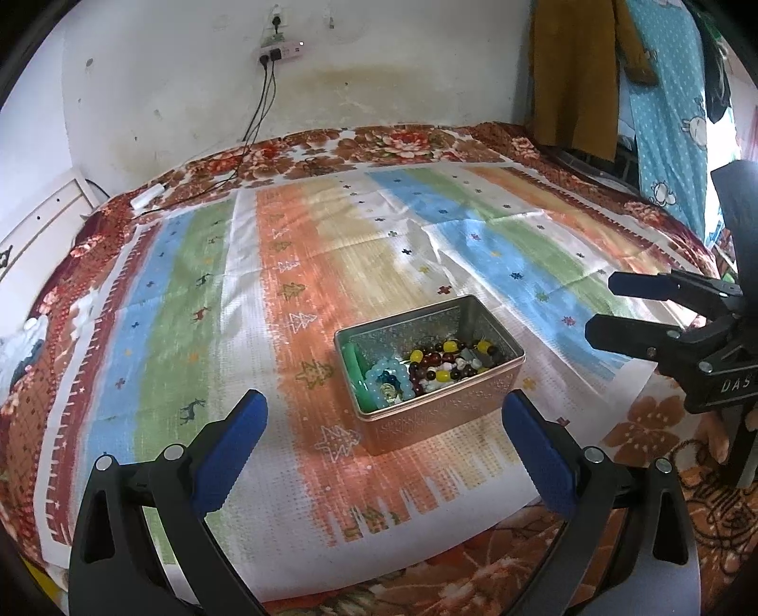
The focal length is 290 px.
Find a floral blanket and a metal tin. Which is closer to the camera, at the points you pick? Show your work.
Floral blanket: pixel (577, 200), depth ≈ 71.9 cm
Metal tin: pixel (403, 424), depth ≈ 20.0 cm
Compare the depths: 20.0 < 71.9
Closer to the camera: metal tin
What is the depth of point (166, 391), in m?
0.25
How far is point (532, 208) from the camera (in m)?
0.62
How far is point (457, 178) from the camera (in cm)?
77.1
